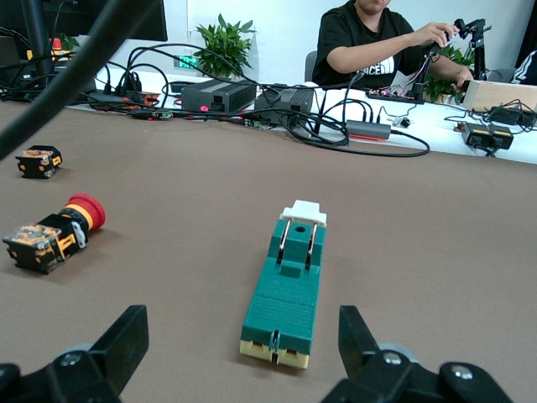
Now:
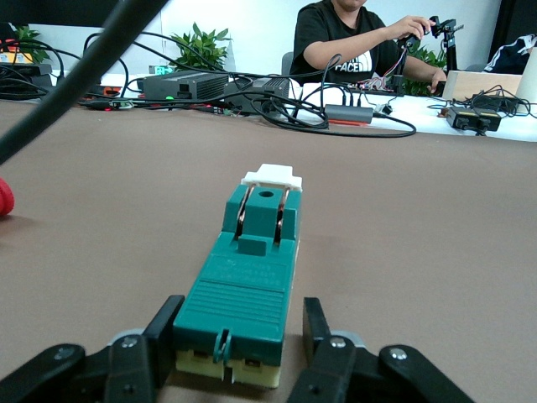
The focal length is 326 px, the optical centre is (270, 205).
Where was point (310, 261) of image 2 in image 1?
[329, 278]
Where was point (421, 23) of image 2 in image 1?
[445, 30]
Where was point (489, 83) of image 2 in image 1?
[510, 95]
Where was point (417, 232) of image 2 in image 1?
[416, 256]
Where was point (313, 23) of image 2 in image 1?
[336, 28]
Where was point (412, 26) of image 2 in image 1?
[435, 33]
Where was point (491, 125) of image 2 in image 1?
[503, 144]
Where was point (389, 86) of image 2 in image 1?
[410, 93]
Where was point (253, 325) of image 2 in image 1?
[294, 328]
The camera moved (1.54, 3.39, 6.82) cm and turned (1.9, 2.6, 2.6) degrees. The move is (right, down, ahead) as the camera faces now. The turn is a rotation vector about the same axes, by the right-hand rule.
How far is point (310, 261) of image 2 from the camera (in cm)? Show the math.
Same point in image 1: (329, 278)
Lens distortion: small
Without the rotation = (329, 278) rotated by (-1.9, -2.6, -2.6) degrees = (318, 286)
Disparity in y = 286 - 261 = 25 px
Pixels from centre = 286 - 205 = 81 px
Depth = (focal length * move down - pixels from centre * move ahead) / disparity = (326 * 3.39 - 81 * 6.82) / 25 = (1105.14 - 552.42) / 25 = 552.72 / 25 = 22.1 cm
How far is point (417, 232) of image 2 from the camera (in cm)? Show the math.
Same point in image 1: (416, 256)
Lens distortion: small
Without the rotation = (416, 256) rotated by (-1.9, -2.6, -2.6) degrees = (402, 260)
Disparity in y = 260 - 232 = 28 px
Pixels from centre = 260 - 205 = 55 px
Depth = (focal length * move down - pixels from centre * move ahead) / disparity = (326 * 3.39 - 55 * 6.82) / 28 = (1105.14 - 375.1) / 28 = 730.04 / 28 = 26.1 cm
